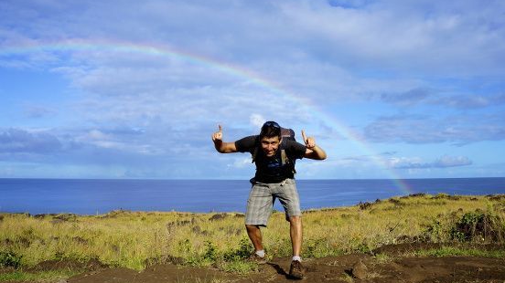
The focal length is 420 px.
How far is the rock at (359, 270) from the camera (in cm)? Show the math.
Edges: (360, 260), (360, 279)
Real size ≈ 25.3 cm
Size in the image = 279 - 260 = 19 px
Distance = focal length · real size / size in the image = 420 · 25.3 / 19 = 559.3 cm
